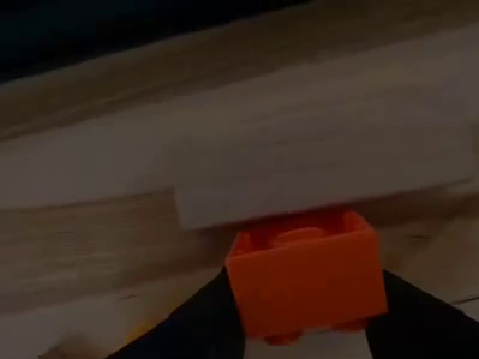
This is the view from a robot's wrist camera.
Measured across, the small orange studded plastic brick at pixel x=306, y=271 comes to 3.2 cm.
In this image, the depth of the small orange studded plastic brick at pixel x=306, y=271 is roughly 8.3 cm.
